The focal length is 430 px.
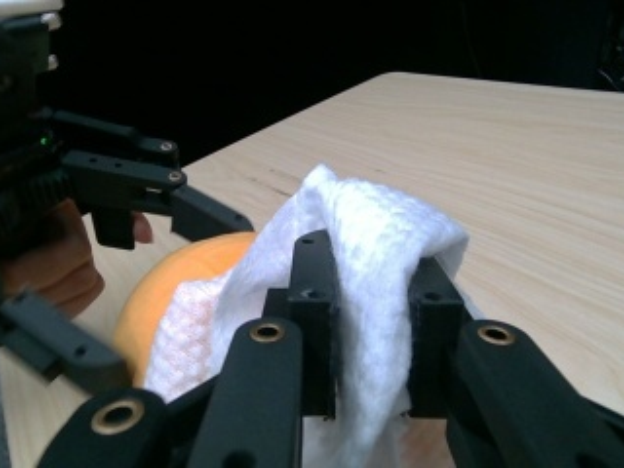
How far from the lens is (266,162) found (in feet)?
1.59

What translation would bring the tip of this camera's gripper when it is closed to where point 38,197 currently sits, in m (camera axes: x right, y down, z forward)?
(-0.120, -0.021, 0.059)

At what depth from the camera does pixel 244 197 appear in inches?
16.77

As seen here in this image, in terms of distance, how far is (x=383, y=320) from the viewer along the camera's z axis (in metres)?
0.08

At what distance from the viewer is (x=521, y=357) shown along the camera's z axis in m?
0.06

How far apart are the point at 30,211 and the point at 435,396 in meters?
0.17

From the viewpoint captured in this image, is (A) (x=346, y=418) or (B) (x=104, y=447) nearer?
(B) (x=104, y=447)

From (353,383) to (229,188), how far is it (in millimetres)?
392

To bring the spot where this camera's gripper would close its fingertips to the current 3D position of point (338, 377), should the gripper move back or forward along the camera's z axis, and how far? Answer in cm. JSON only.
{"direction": "back", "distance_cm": 3.1}

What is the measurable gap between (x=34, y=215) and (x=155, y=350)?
115mm

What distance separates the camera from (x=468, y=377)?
0.206 ft

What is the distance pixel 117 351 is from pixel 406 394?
0.08 meters

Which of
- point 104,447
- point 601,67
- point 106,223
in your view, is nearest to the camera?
point 104,447

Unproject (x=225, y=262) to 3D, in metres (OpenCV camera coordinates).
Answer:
(-0.026, 0.008, 0.127)

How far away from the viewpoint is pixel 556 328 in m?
0.23

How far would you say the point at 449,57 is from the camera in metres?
1.36

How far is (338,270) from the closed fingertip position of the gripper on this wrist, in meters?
0.03

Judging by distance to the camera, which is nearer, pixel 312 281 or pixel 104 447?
pixel 104 447

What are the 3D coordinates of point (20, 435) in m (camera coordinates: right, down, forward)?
(-0.168, 0.116, 0.242)

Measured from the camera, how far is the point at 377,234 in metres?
0.09

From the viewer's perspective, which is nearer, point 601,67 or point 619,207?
point 619,207

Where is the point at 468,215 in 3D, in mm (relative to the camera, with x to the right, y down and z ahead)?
(121, -14, 325)

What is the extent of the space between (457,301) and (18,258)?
0.18 meters

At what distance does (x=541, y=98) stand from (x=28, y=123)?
1.613ft

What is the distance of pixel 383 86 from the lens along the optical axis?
0.62 m

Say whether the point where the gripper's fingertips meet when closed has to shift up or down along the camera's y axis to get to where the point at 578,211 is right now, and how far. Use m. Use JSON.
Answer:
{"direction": "up", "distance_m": 0.023}

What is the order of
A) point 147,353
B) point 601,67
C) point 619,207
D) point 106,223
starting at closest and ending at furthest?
point 147,353 → point 106,223 → point 619,207 → point 601,67
